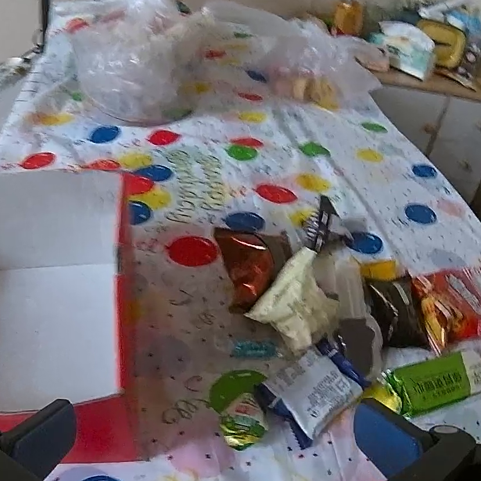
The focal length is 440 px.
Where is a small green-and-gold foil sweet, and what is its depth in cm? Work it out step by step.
Position in the image: (241, 424)
Edges: (222, 434), (263, 411)
Size in the image = √((263 - 222)² + (434 - 411)²) = 47 px
Actual size ≈ 3.6 cm
Distance = focal length × actual size / size in the image = 440 × 3.6 / 47 = 33.7 cm
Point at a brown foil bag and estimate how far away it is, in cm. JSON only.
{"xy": [251, 266], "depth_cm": 38.1}
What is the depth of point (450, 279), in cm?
40.9
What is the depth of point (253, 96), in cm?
72.4
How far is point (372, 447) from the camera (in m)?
0.116
